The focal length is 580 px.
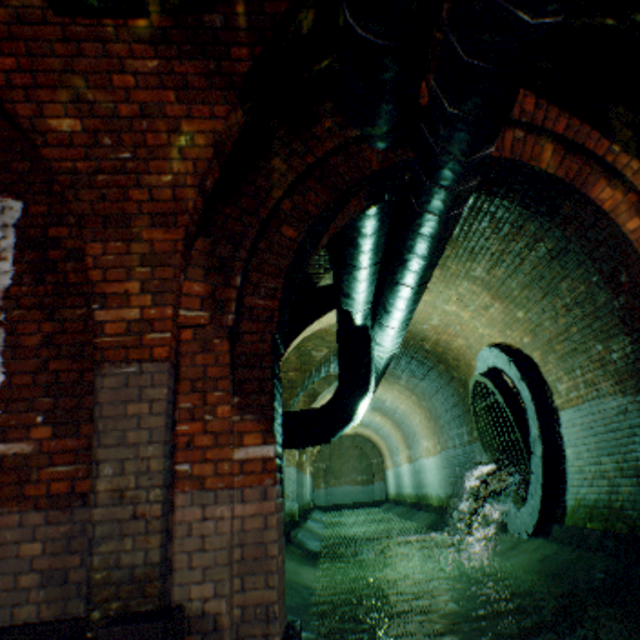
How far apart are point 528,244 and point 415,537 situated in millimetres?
10535

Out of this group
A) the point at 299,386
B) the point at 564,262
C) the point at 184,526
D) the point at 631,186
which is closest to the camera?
the point at 184,526

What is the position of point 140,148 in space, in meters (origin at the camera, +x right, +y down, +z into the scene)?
(-1.20, -1.19, 4.24)

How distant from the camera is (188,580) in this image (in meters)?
3.88

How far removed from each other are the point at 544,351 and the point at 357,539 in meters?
11.5

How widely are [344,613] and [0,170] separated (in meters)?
5.64

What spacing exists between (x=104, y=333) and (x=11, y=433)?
0.90 meters

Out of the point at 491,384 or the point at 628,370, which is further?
the point at 491,384

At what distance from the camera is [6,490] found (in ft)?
13.7

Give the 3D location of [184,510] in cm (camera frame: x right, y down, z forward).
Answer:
(-85, 124, 400)

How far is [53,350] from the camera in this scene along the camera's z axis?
14.5 feet

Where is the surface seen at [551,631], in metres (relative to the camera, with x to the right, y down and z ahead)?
(2.25, 3.01, 5.37)

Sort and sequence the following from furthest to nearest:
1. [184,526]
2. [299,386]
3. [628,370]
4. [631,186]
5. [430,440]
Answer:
[430,440], [299,386], [628,370], [631,186], [184,526]

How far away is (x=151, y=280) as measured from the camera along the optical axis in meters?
4.27

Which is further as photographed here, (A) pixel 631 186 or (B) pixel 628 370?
(B) pixel 628 370

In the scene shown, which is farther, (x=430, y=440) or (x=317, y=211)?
(x=430, y=440)

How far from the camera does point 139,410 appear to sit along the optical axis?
4.09m

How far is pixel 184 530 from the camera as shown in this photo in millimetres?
3966

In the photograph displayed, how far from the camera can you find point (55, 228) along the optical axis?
15.4 feet

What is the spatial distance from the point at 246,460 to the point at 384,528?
733 inches

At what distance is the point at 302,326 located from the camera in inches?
401

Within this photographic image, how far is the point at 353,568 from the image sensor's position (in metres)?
10.7

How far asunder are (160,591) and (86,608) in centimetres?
42
